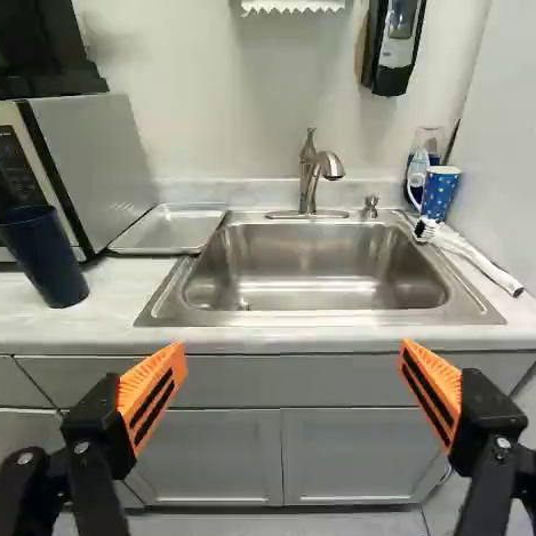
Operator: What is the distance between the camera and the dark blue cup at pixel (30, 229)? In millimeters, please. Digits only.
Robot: 382
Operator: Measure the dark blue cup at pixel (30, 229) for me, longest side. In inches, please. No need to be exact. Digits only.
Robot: 7
